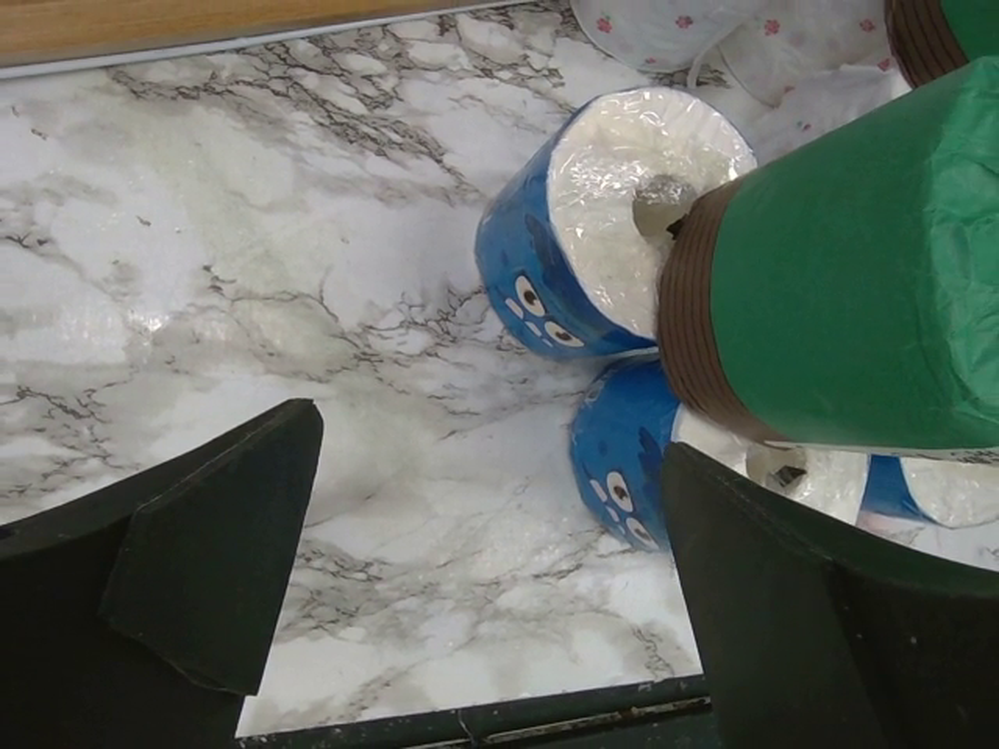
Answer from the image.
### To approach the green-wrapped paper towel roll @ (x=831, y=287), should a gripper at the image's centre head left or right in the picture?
right

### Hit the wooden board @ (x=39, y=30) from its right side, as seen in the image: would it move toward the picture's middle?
no

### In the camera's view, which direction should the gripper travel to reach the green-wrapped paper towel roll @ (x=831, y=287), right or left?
right

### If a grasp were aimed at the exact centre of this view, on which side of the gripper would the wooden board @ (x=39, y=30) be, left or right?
left

